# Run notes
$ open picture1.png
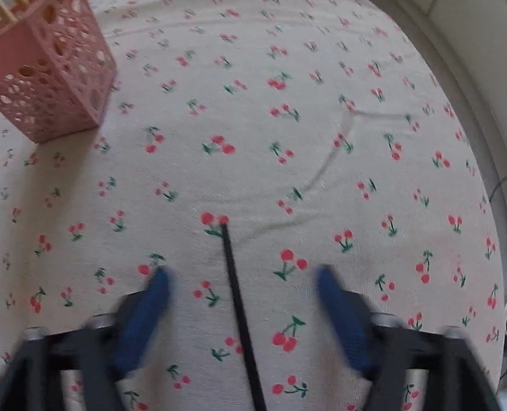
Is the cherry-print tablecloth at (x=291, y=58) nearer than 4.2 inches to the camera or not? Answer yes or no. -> no
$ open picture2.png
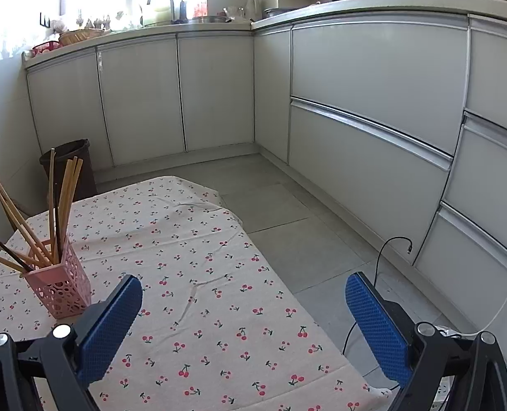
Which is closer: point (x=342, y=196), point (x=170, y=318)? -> point (x=170, y=318)
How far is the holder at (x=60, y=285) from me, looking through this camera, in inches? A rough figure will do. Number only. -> 10
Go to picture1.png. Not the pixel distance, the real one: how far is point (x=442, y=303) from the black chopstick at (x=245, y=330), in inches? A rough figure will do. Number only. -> 5
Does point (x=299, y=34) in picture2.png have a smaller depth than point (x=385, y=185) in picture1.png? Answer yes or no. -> no
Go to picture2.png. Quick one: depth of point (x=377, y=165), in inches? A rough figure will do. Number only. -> 26
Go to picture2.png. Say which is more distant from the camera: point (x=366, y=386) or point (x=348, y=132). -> point (x=348, y=132)
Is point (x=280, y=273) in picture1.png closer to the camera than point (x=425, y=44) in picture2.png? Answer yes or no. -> yes
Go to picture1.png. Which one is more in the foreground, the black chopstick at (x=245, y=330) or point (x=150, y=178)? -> black chopstick at (x=245, y=330)
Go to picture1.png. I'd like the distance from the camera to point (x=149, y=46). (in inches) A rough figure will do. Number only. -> 7
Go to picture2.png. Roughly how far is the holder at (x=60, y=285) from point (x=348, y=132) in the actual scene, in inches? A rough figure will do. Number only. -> 32
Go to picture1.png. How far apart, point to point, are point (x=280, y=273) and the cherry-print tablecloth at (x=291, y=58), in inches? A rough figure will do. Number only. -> 6
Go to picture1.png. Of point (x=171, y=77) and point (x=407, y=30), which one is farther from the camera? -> point (x=407, y=30)
